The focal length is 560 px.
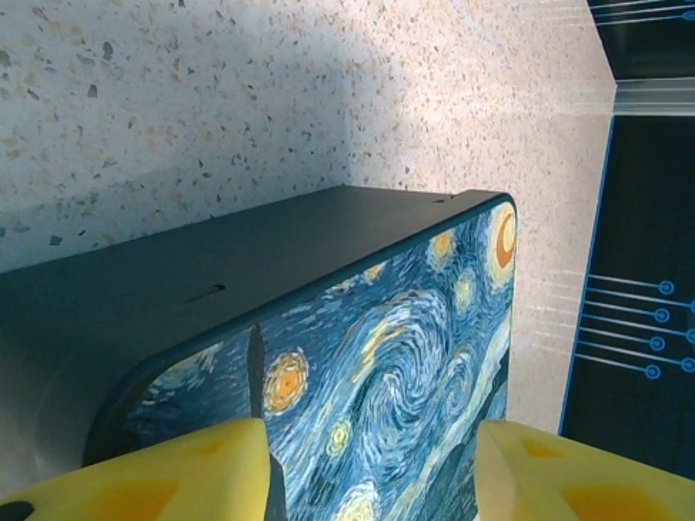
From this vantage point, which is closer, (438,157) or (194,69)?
(194,69)

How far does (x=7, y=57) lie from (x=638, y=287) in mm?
762

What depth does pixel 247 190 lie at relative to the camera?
198 millimetres

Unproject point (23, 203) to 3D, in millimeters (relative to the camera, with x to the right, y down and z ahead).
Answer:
(-79, -14, 137)

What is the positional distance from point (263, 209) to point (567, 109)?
1.406 ft

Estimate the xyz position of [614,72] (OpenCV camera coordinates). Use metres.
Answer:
(0.353, -0.249, 0.714)

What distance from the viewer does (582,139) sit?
59.7cm

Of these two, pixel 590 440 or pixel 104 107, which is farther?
pixel 590 440

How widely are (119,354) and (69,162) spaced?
0.253 feet

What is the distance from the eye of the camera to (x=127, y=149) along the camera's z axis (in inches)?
6.18

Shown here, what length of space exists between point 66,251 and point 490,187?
30.2 cm

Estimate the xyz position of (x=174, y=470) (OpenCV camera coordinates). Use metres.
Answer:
(-0.022, 0.027, 0.073)

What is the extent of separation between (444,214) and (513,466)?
10.5cm

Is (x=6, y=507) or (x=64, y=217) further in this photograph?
(x=64, y=217)

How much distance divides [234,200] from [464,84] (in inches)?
7.74

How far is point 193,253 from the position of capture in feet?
0.471

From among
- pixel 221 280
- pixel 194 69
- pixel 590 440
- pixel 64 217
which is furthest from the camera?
pixel 590 440

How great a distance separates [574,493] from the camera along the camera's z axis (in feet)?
0.223

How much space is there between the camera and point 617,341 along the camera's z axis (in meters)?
0.731

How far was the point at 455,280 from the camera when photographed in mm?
169

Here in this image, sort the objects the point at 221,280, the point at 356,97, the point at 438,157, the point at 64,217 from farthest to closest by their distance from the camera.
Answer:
the point at 438,157
the point at 356,97
the point at 64,217
the point at 221,280

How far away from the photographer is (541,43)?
1.441ft

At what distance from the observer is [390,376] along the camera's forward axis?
145 mm
